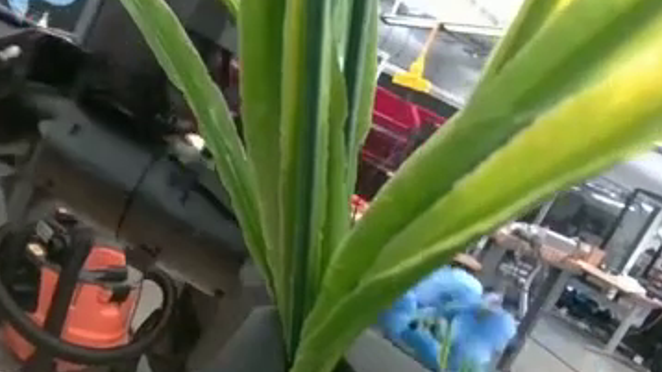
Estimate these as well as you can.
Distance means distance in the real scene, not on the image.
Please estimate how far the point at (139, 284) lies from the point at (337, 347). No need to be exact. Don't use digits.
Answer:
Two hundred five centimetres
What's the depth of the point at (522, 293) in this frame? No need to be exact. Don't use digits.
Answer:
Four hundred two centimetres
Find the depth of the point at (139, 284). No need to be exact. Don't use digits.
Answer:
Two hundred centimetres
Which is further off, the point at (2, 63) or the point at (337, 347)?
Answer:
The point at (2, 63)
the depth at the point at (520, 276)? No need to be exact. Don't use digits.
Answer:
Three hundred ninety-six centimetres
Measure how far the point at (2, 63) and the point at (520, 276) are from each other. No need to be exact. Don't use digits.
Answer:
Three hundred ninety-nine centimetres
